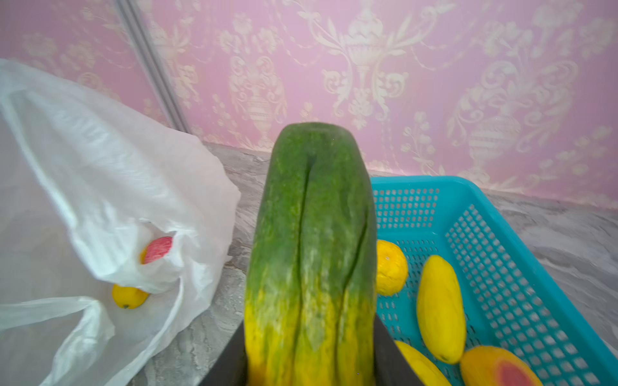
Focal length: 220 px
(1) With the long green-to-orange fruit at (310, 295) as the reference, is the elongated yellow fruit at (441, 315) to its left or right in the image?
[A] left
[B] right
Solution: B
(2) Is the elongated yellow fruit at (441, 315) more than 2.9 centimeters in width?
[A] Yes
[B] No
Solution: A
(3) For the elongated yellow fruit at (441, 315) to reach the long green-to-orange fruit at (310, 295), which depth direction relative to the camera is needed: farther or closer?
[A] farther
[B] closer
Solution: B
